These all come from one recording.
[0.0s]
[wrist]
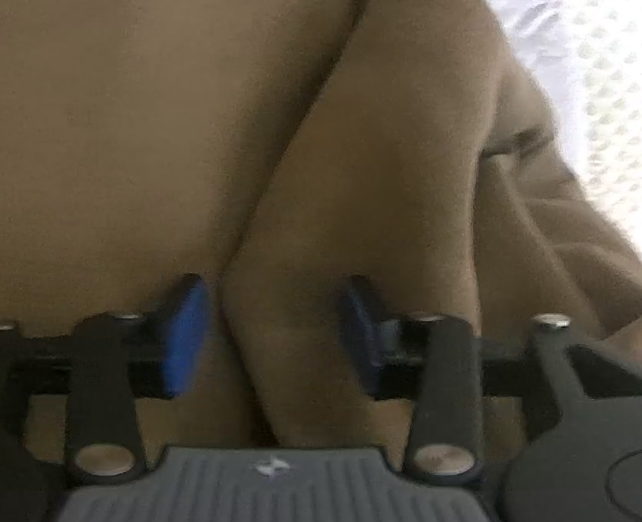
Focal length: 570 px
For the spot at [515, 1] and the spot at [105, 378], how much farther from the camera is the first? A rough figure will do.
0.59 m

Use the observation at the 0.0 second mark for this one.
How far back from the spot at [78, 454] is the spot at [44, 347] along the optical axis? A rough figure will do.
0.02 m

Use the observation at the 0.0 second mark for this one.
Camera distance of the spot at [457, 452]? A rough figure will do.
0.07 m

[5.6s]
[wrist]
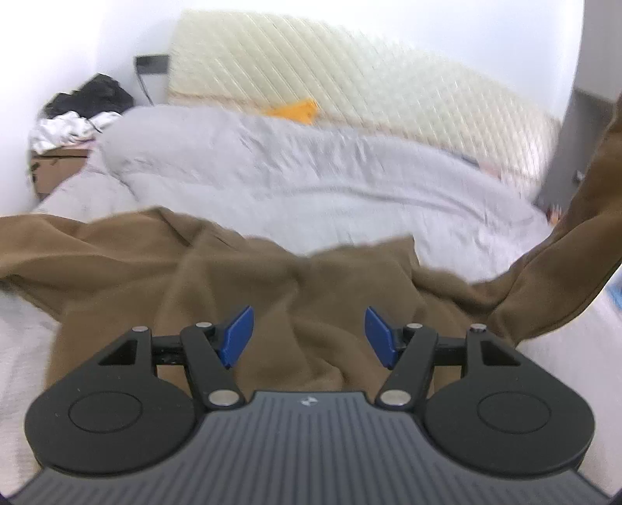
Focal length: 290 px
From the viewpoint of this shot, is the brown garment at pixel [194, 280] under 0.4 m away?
Yes

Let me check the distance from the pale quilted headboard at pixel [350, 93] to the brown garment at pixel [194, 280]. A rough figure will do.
0.97 m

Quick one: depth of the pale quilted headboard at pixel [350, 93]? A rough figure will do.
1.00 m

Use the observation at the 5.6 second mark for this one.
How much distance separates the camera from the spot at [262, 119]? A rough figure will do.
0.85 m

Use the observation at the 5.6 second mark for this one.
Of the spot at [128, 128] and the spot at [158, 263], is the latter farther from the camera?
No

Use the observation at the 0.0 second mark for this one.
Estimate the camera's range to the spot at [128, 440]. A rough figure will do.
0.07 m

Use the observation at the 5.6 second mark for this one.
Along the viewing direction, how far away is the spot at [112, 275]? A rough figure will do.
0.32 m

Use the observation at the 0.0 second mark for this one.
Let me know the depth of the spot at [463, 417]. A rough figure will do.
0.08 m

